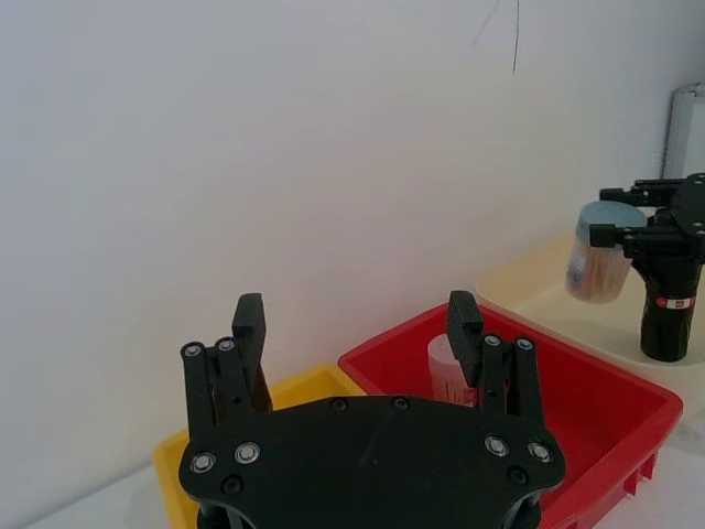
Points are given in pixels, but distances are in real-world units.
Q: Pixel (664, 132) is how far from pixel (315, 353)? Answer in a sentence.
A: It comes to 72.3 centimetres.
Q: If I'm looking through this camera, how far away is pixel (522, 465)? Answer in a sentence.
A: It's roughly 9.9 centimetres from the lens.
Q: Report the depth value at pixel (346, 262). Answer in a sentence.
A: That's 49.3 centimetres.
